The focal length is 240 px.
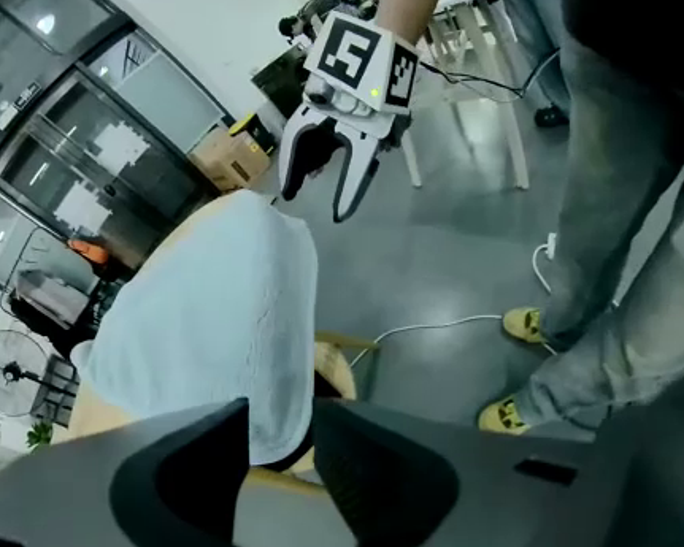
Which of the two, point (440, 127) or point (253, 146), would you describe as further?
point (253, 146)

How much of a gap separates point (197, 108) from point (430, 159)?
118.01 inches

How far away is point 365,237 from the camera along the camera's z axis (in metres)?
1.213

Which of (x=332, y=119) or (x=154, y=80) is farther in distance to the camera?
(x=154, y=80)

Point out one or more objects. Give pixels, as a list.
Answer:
- towel (215, 335)

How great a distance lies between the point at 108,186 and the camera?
1809 millimetres

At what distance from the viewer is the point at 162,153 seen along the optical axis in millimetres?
2202

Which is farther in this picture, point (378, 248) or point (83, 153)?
point (83, 153)

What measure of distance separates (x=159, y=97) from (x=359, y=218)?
301.1 cm

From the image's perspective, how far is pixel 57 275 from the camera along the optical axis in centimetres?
146.6

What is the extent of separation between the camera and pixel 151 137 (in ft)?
6.732

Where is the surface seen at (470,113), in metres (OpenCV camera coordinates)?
(0.879, -1.017, 1.389)

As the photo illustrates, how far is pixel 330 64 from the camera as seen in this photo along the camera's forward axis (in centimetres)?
17.7

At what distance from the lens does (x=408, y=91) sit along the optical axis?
0.192 m

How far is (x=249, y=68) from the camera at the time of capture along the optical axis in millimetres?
2453

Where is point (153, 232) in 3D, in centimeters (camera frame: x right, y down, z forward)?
(-226.9, -54.4, 232.1)

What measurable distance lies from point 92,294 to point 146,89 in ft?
8.807

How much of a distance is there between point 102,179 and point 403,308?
3.202 m
